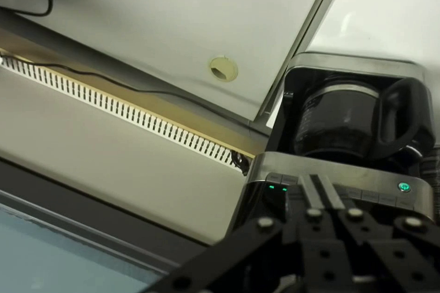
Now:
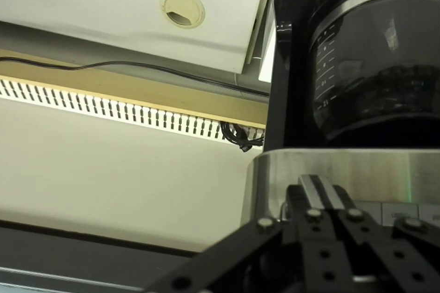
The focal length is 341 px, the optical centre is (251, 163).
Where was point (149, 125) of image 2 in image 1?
[178, 142]
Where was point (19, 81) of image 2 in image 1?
[96, 91]
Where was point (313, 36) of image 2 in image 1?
[304, 102]
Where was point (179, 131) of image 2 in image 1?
[199, 151]
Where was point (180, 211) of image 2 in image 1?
[188, 208]
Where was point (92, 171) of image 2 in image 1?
[130, 165]
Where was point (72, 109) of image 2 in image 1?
[126, 118]
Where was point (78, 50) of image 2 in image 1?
[138, 79]
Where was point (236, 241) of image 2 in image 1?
on the gripper
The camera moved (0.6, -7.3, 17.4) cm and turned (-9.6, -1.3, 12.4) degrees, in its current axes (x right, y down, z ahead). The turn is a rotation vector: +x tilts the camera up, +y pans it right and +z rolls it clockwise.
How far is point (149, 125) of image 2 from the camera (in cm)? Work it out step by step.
Match in image 1: (178, 142)
Lens distortion: small
Without the rotation = (178, 142) rotated by (9.6, 1.3, -12.4) degrees = (176, 100)
Parallax in x = 176 - 149 = 27 px
Pixels from centre = 176 - 251 = -75 px
Depth = (focal length · move right - pixels from centre · move ahead) / parallax = (341 · 0.6 - (-75) · 17.4) / 27 = (204.6 - (-1305)) / 27 = 1509.6 / 27 = 55.9 cm
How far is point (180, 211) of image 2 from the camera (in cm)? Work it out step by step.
Match in image 1: (188, 208)
Lens distortion: small
Without the rotation = (188, 208) rotated by (9.6, 1.3, -12.4) degrees = (201, 162)
Parallax in y = 162 - 211 = -49 px
Pixels from centre = 162 - 163 = -1 px
Depth = (focal length · move down - pixels from centre · move ahead) / parallax = (341 · (-7.3) - (-1) · 17.4) / (-49) = (-2489.3 - (-17.4)) / (-49) = -2471.9 / (-49) = 50.4 cm
